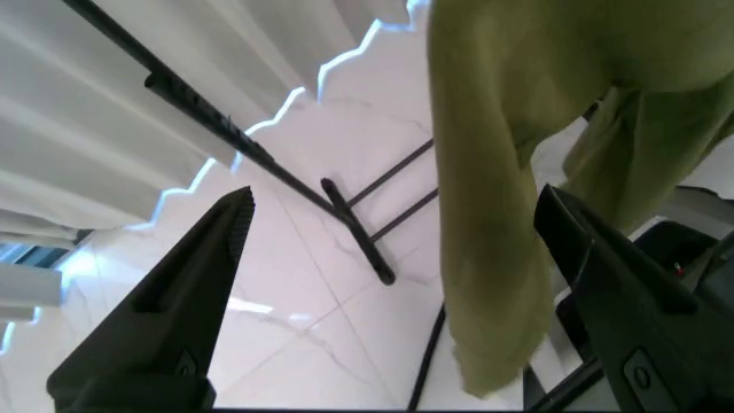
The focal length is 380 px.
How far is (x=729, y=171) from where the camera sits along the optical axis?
869 mm

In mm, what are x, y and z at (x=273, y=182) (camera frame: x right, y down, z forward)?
(-322, -89, 1316)

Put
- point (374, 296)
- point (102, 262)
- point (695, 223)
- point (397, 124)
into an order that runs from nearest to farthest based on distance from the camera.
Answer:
1. point (695, 223)
2. point (374, 296)
3. point (397, 124)
4. point (102, 262)

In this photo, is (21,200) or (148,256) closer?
(21,200)

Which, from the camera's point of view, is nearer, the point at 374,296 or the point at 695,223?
the point at 695,223

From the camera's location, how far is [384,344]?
100.9 cm

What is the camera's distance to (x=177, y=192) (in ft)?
4.762

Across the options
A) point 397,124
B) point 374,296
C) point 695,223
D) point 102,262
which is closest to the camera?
point 695,223

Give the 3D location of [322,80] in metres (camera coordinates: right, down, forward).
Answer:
(-0.156, -0.476, 1.391)

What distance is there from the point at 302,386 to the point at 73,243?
3.825 ft

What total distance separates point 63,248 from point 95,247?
4.30 inches

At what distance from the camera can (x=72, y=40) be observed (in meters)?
0.912

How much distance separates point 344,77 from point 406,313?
86.3 cm

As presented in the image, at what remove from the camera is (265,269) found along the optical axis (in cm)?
121.5

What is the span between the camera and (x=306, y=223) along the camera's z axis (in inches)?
47.99

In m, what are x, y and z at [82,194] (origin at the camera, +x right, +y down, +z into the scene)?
(-0.948, -0.046, 1.234)

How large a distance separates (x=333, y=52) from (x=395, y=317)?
953 mm

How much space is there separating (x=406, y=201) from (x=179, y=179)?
2.892 ft

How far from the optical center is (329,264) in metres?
1.144

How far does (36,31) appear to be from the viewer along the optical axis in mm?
864

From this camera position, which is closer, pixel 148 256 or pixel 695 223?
pixel 695 223

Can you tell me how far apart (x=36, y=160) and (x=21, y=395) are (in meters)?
0.962

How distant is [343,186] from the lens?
1.216 m
